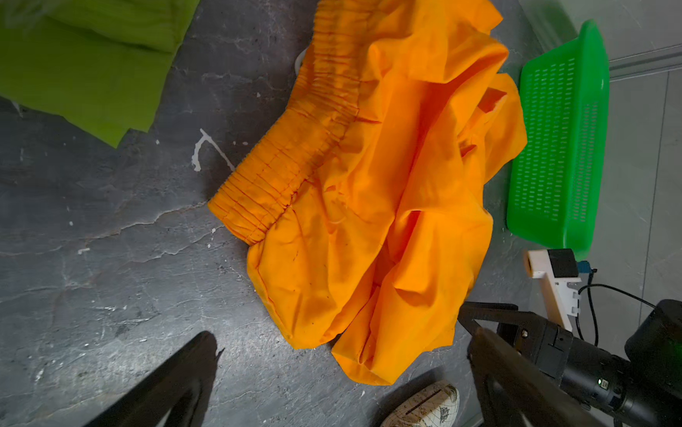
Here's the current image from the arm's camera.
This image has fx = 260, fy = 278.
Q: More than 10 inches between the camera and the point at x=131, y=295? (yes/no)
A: No
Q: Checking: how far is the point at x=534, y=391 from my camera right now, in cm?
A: It's roughly 6.8 centimeters from the lens.
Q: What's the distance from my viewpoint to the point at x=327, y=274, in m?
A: I'd say 0.174 meters.
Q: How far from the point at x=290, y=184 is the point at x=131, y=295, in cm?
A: Straight line: 11.0 centimeters.
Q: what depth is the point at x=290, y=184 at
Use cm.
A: Roughly 17.5 centimeters.
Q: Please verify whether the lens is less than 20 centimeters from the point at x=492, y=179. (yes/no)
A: No
